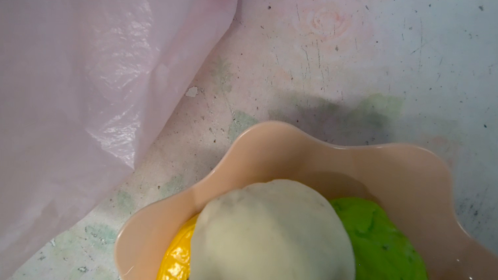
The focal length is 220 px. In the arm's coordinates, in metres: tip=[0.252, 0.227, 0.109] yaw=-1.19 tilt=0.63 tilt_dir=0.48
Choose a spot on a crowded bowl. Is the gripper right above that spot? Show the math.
Crowded bowl: at (420, 171)
Going straight down, the gripper lands at: (268, 227)
Error right in the image ≈ 0.095 m
Error up in the image ≈ 0.042 m
Image right, in the arm's axes = (cos(yaw), sin(yaw)) = (cos(-1.19), sin(-1.19)) = (0.372, -0.928)
Image up, in the arm's axes = (-sin(yaw), cos(yaw)) = (0.928, 0.372)
Move = error right × image right + error up × image up = 0.095 × (0.372, -0.928) + 0.042 × (0.928, 0.372) = (0.074, -0.073) m
Goal = tip + move = (0.252, 0.227) + (0.074, -0.073) = (0.326, 0.154) m
Length of the move = √(0.074² + (-0.073)²) = 0.104 m
Lined up (within 0.02 m)? 0.104 ≥ 0.02, so no
